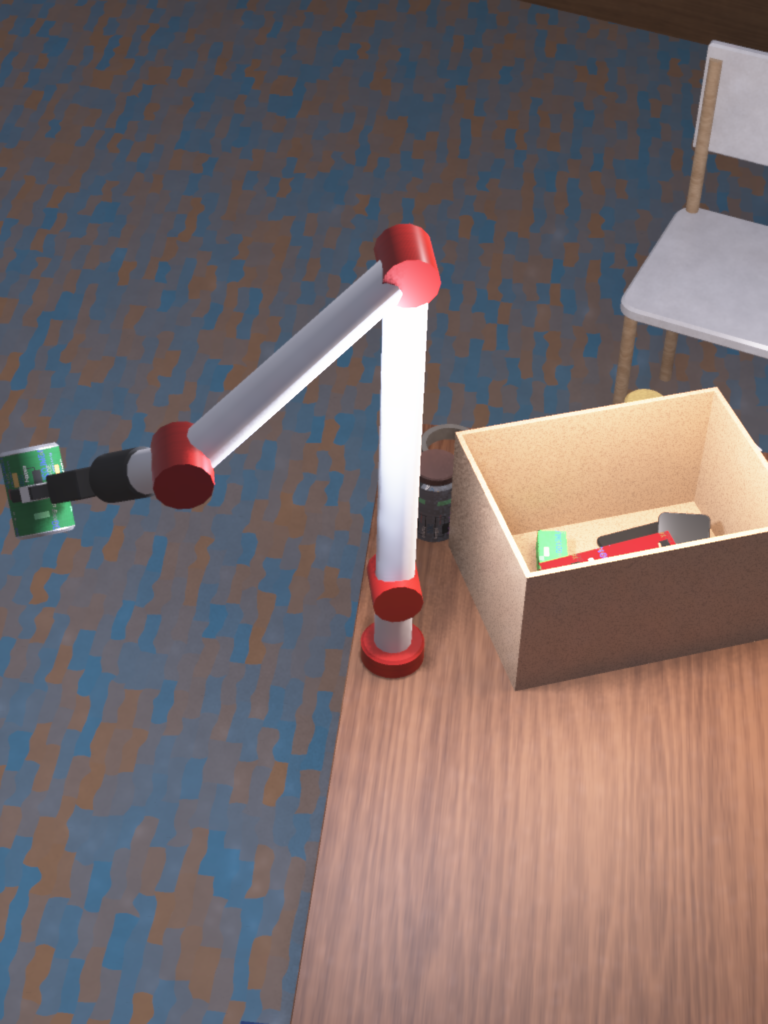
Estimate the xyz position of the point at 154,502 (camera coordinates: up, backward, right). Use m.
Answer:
(0.020, -3.870, -0.489)

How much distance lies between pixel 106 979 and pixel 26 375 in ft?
5.371

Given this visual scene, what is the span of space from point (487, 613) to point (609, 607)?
0.663ft

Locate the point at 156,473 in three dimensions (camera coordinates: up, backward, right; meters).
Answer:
(0.042, -1.994, -0.250)

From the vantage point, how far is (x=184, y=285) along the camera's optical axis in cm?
444.9

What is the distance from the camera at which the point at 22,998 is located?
117.34 inches

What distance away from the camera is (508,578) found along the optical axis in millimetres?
2427

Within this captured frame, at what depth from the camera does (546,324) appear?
4364 millimetres

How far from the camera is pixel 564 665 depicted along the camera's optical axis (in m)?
2.488

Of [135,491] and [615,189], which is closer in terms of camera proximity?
[135,491]

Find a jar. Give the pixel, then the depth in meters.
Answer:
(434, 495), 2.637 meters

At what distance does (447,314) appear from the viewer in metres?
4.385

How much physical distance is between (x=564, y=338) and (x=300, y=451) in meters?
0.747

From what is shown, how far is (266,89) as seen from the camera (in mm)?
5151

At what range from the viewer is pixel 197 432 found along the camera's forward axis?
201.6cm

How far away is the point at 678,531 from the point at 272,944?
3.350 feet

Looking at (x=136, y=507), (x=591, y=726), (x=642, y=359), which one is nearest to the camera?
(x=591, y=726)

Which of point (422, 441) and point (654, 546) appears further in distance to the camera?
point (422, 441)
